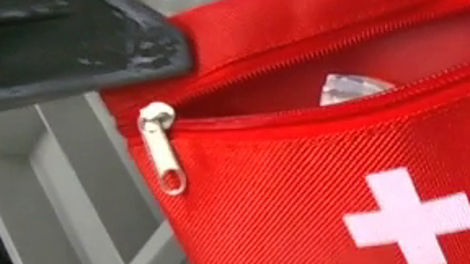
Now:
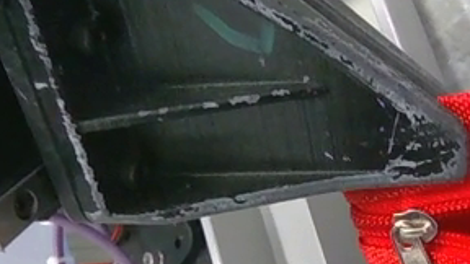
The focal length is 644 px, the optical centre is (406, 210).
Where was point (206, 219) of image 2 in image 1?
[15, 255]
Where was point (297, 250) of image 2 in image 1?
out of view
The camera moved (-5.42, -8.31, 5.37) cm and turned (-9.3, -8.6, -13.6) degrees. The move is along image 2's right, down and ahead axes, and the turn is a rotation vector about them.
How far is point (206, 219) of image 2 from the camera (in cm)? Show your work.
Same point in image 1: (15, 255)
Lens distortion: small
Corrected for the turn = (15, 255) rotated by (9.3, 8.6, 13.6) degrees = (145, 75)
Parallax in y = 75 - 219 = -144 px
Pixels from centre = 75 - 210 = -135 px
Depth = (focal length * move down - pixels from centre * move ahead) / parallax = (644 * (-8.31) - (-135) * 5.37) / (-144) = (-5351.64 - (-724.95)) / (-144) = -4626.69 / (-144) = 32.1 cm
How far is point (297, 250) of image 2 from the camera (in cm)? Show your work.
Same point in image 1: out of view, so can't triangulate
Depth by eye ~ 32.7 cm
